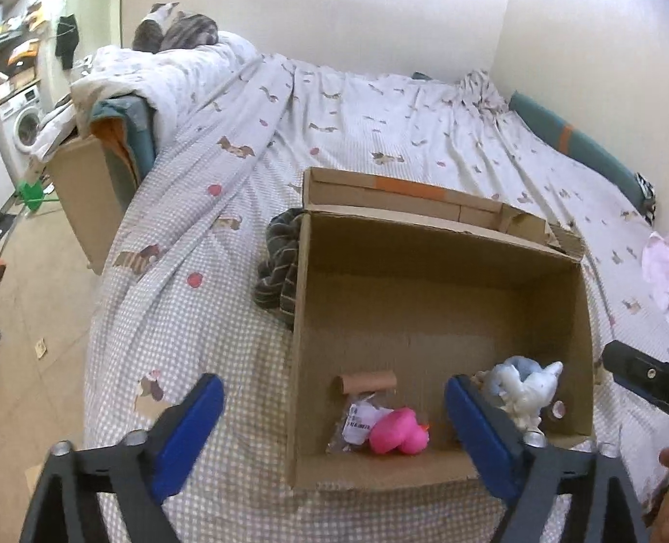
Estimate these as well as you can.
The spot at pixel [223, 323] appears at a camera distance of 12.1 in.
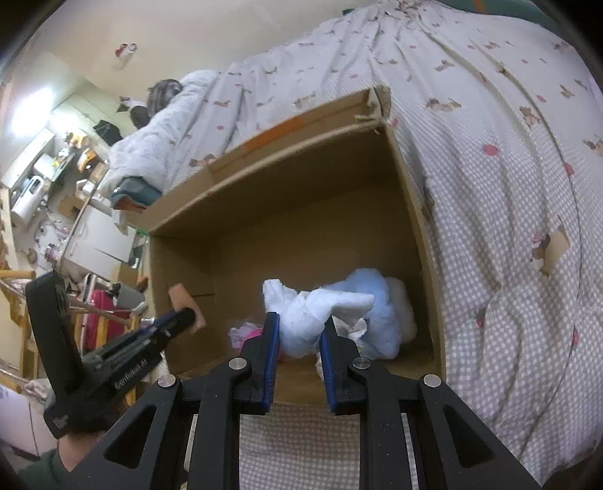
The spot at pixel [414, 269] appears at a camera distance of 8.1 in.
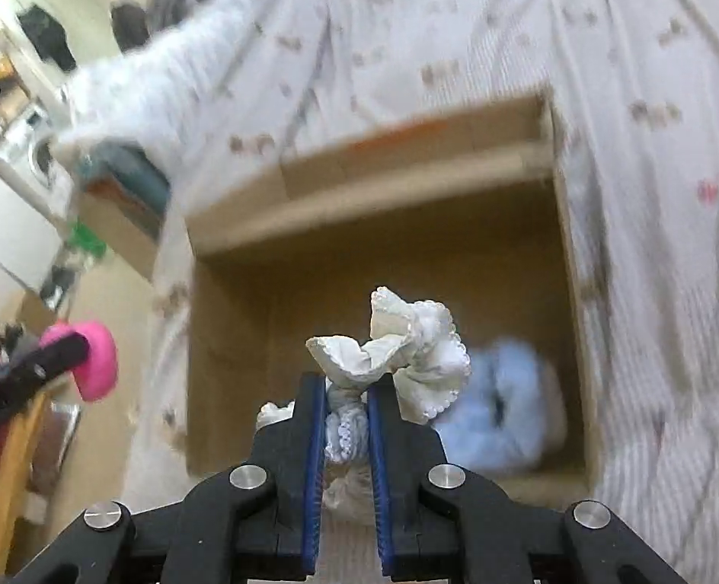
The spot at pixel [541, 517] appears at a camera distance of 2.8 in.
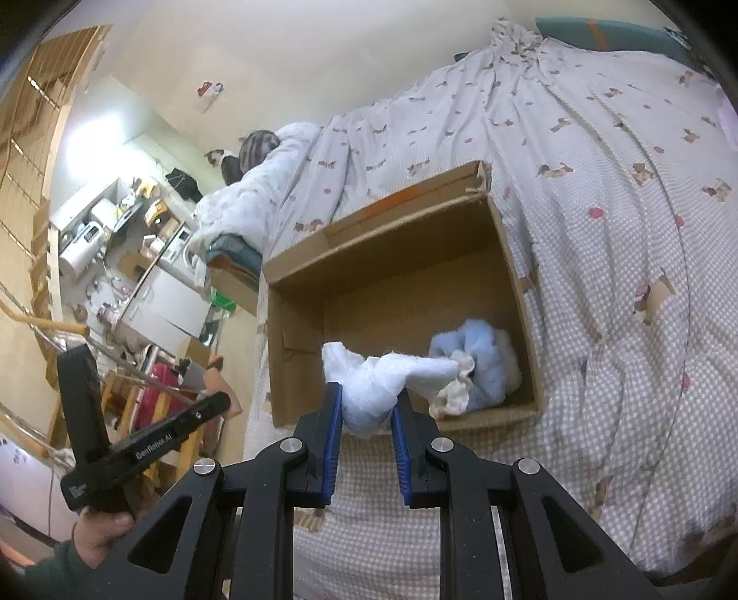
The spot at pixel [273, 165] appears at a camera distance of 35.0 in.
